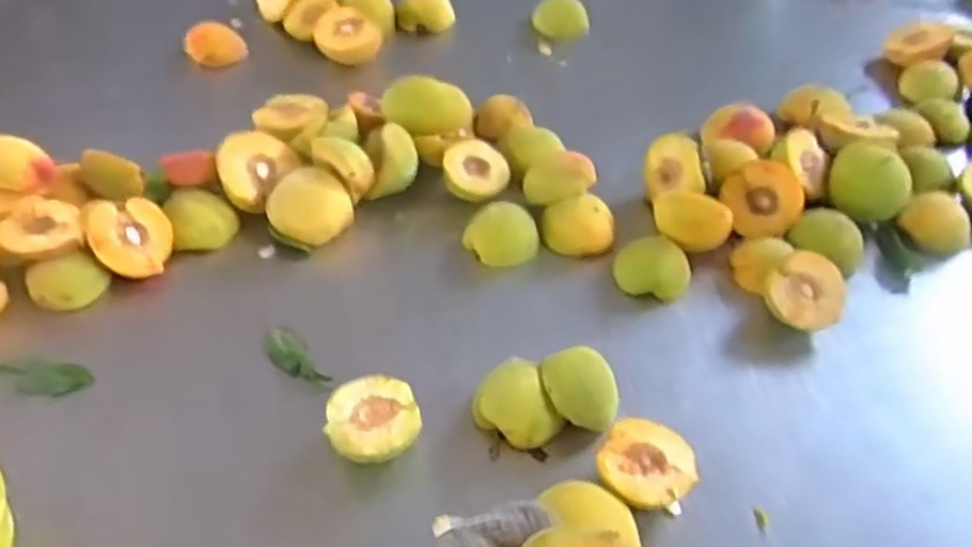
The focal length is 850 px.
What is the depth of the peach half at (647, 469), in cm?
52.9
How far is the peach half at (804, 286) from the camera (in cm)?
64.1
